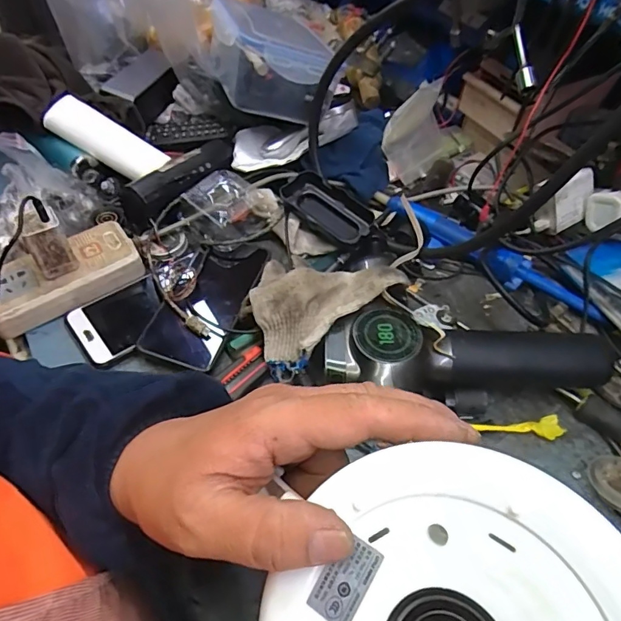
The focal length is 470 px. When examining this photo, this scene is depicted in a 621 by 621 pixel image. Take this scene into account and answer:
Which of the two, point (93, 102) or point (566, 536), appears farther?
point (93, 102)

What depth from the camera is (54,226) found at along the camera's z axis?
42.2cm

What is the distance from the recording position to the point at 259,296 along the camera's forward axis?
1.394ft

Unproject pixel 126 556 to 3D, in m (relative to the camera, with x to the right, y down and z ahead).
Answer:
(-0.097, 0.129, 0.246)

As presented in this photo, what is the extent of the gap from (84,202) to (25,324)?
164 millimetres

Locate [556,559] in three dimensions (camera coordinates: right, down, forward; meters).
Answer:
(0.083, 0.083, 0.156)

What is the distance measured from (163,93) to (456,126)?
1.408 feet

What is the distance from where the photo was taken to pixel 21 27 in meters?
0.74

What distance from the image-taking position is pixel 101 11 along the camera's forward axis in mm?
727

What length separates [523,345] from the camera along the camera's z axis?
41.3cm

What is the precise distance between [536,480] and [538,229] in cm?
42.5

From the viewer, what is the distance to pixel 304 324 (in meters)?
0.42

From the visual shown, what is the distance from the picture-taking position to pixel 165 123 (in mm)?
657

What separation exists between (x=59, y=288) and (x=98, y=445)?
0.908 feet

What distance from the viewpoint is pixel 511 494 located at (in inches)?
6.58

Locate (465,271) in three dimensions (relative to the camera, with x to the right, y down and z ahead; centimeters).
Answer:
(18.0, -4.6, 54.3)

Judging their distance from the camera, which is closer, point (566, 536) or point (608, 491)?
point (566, 536)

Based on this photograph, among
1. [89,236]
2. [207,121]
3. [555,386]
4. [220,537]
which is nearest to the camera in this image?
[220,537]

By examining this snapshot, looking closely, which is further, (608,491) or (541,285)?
(541,285)

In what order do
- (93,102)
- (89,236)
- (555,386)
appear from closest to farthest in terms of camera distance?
(555,386), (89,236), (93,102)

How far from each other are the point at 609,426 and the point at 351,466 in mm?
331

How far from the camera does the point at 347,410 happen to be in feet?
0.67

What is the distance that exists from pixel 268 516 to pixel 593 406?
363 mm
